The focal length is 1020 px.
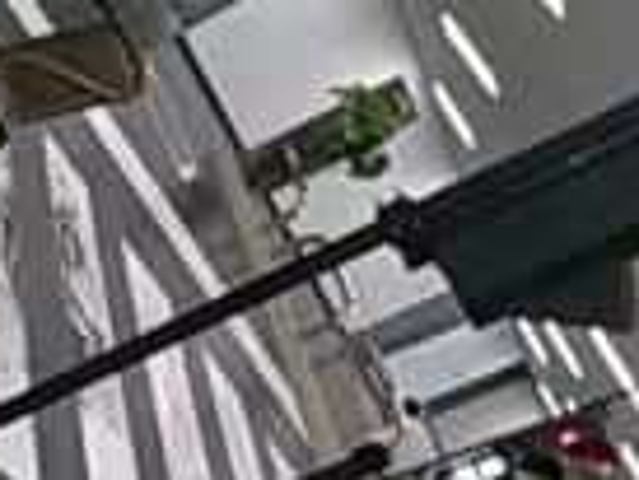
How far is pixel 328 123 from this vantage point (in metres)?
7.11

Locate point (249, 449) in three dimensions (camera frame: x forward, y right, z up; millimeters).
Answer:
(5340, -376, -1115)

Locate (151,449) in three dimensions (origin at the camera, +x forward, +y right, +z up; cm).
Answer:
(375.9, -63.5, -79.7)

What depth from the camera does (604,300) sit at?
208.3 cm

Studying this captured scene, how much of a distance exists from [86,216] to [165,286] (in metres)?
1.04

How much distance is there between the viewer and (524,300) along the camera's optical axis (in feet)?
6.57

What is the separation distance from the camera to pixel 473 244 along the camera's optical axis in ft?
6.61

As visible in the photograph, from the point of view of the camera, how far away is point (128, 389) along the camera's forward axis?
3830 mm

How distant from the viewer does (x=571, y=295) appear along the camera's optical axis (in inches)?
80.45

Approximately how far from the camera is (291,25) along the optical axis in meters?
7.02

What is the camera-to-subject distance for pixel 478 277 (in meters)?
2.00

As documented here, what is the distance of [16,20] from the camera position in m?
4.72

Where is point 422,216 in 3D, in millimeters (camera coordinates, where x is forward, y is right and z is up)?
(2008, 184, 40)
